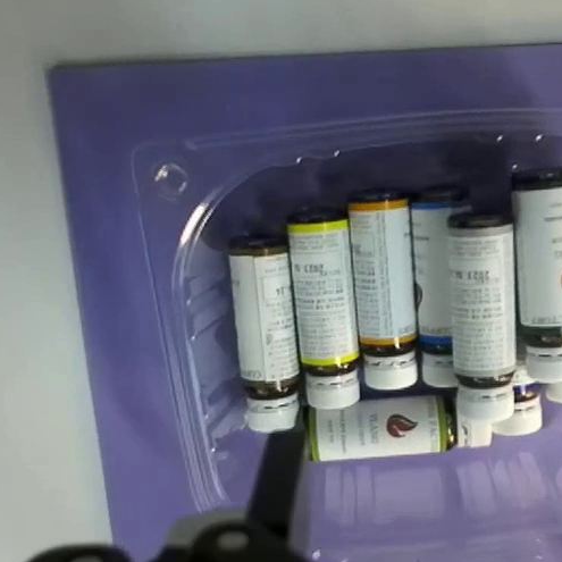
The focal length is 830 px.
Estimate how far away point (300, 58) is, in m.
0.324
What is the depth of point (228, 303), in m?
0.347
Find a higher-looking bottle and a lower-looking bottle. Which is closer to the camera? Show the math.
Higher-looking bottle: at (544, 187), depth ~ 29.8 cm
Lower-looking bottle: at (403, 426), depth ~ 33.8 cm
Compare the depths: 29.8 < 33.8
Closer to the camera: higher-looking bottle
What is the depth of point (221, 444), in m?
0.363
